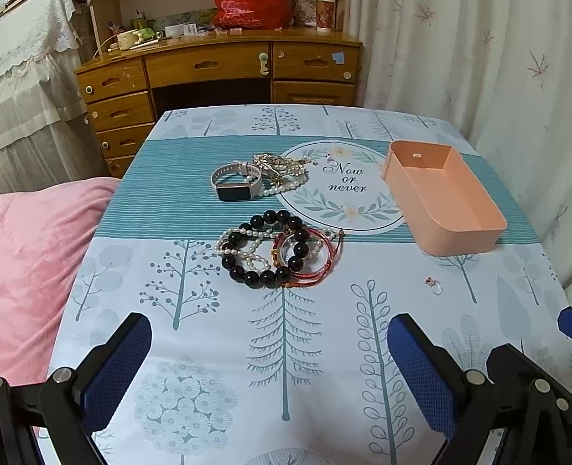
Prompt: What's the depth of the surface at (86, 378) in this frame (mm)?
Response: 59 mm.

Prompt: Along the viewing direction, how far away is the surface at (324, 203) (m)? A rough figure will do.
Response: 0.35 m.

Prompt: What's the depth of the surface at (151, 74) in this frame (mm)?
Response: 883 mm.

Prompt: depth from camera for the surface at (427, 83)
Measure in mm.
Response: 641 mm.

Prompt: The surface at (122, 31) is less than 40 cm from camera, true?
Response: No.

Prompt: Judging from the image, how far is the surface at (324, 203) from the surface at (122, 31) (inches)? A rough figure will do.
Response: 57 in.

